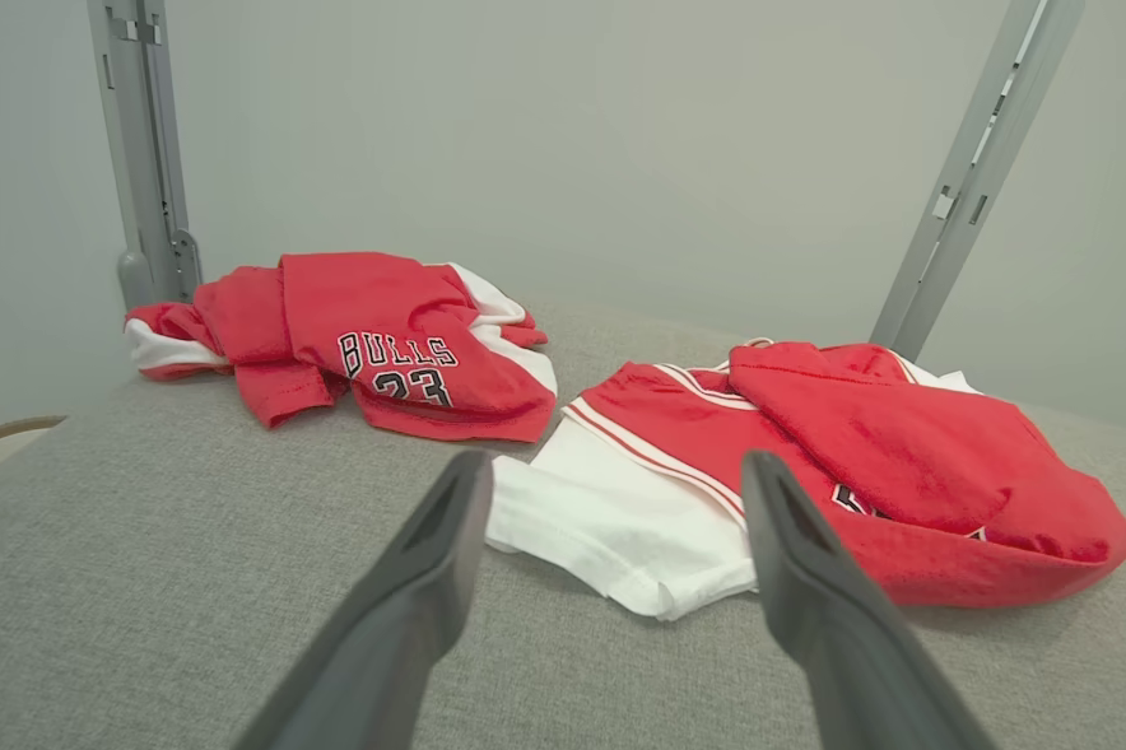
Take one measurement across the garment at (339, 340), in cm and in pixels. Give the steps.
Physical span ≈ 24.0 cm
Opposite edges: (125, 325), (544, 356)
Apparent span = √((544 - 125)² + (356 - 325)²) = 420 px
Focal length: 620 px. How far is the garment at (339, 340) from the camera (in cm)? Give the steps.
Distance from the camera = focal length · physical span / apparent span = 620 · 24.0 / 420 = 35.4 cm
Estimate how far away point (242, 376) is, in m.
0.329
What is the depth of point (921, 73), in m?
0.685
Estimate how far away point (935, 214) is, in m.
0.759
